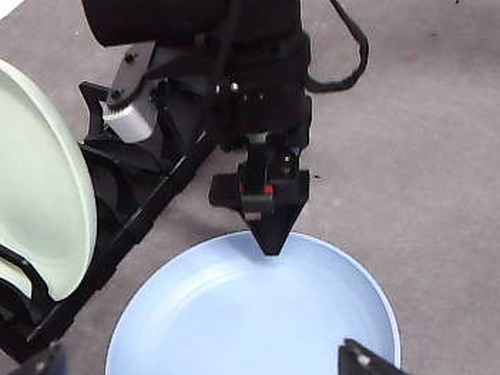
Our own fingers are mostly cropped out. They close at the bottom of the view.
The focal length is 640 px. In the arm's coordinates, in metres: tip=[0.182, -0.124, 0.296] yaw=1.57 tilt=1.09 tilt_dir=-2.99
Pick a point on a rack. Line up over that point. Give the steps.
Rack: at (110, 221)
Spot straight below the gripper: below the picture
Gap right in the picture: about -0.156 m
Gap up in the picture: about 0.298 m
Picture right, in the arm's axes = (cos(yaw), sin(yaw)) = (cos(1.57), sin(1.57)) = (0.001, 1.000)
Picture up, in the arm's axes = (-sin(yaw), cos(yaw)) = (-1.000, 0.001)
Move = gap right * picture right + gap up * picture up = -0.156 * (0.001, 1.000) + 0.298 * (-1.000, 0.001) = (-0.298, -0.156) m
Target = tip + move = (0.182, -0.124) + (-0.298, -0.156) = (-0.116, -0.280) m
Distance to move = sqrt((-0.298)^2 + (-0.156)^2) = 0.336 m
Already lined up (within 0.02 m)? 0.336 >= 0.02, so no
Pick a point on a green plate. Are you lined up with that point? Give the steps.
Green plate: at (7, 167)
Spot straight below the gripper: below the picture
Gap right in the picture: about -0.210 m
Gap up in the picture: about 0.303 m
Picture right, in the arm's axes = (cos(yaw), sin(yaw)) = (cos(1.57), sin(1.57)) = (0.001, 1.000)
Picture up, in the arm's axes = (-sin(yaw), cos(yaw)) = (-1.000, 0.001)
Move = gap right * picture right + gap up * picture up = -0.210 * (0.001, 1.000) + 0.303 * (-1.000, 0.001) = (-0.303, -0.210) m
Target = tip + move = (0.182, -0.124) + (-0.303, -0.210) = (-0.121, -0.334) m
Distance to move = sqrt((-0.303)^2 + (-0.210)^2) = 0.369 m
Lined up (within 0.02 m)? 0.369 >= 0.02, so no
